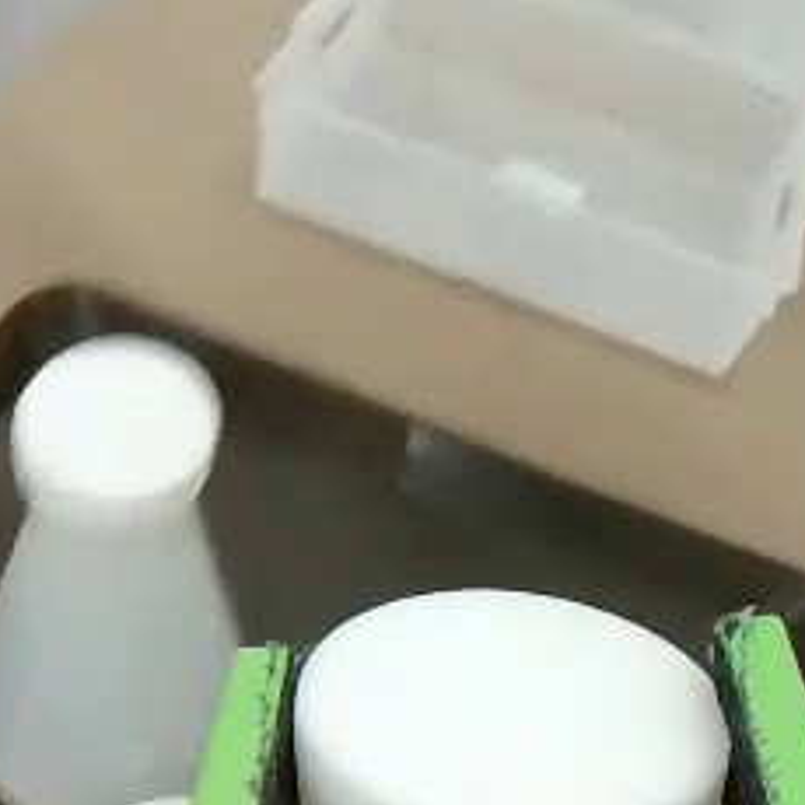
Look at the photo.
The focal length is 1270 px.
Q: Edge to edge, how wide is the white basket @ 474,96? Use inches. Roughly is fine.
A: 11 in
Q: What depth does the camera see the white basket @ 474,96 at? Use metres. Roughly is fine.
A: 0.78 m
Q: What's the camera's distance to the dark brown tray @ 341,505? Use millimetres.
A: 533 mm
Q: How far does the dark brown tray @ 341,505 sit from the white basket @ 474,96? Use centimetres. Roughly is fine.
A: 34 cm
